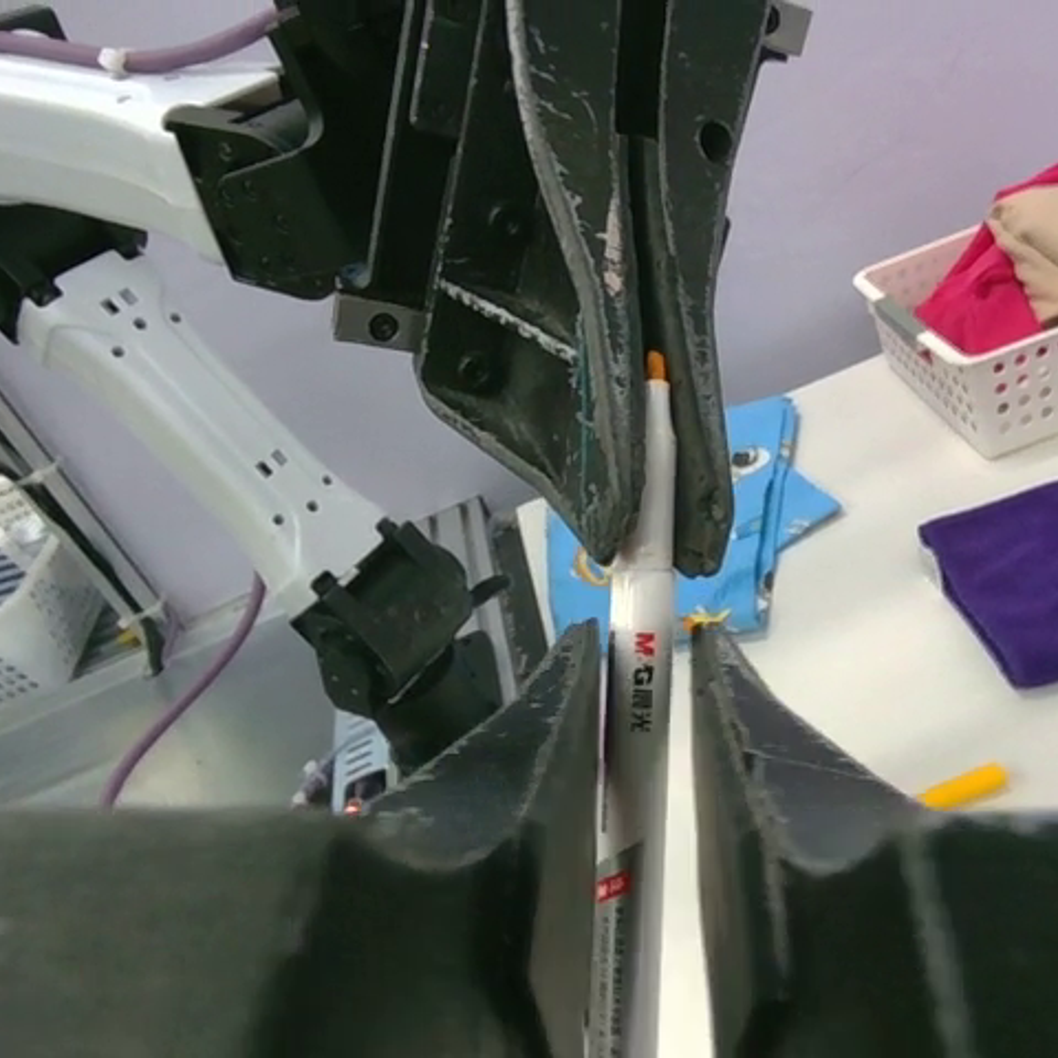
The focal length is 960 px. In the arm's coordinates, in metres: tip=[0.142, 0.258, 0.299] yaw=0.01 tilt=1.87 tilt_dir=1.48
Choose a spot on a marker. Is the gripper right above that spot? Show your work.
Marker: pixel (644, 629)
Going straight down, the gripper lands at: (646, 639)
Error right in the picture ≈ 0.002 m
Error up in the picture ≈ -0.009 m
Picture right, in the arm's axes = (cos(yaw), sin(yaw)) = (cos(0.01), sin(0.01)) = (1.000, 0.010)
Picture up, in the arm's axes = (-sin(yaw), cos(yaw)) = (-0.010, 1.000)
Move = error right · picture right + error up · picture up = 0.002 · (1.000, 0.010) + (-0.009) · (-0.010, 1.000) = (0.002, -0.009) m
New position = tip + move = (0.142, 0.258) + (0.002, -0.009) = (0.144, 0.249) m
Length of the move = √(0.002² + (-0.009)²) = 0.009 m
Lined up (within 0.02 m)? 0.009 < 0.02, so yes
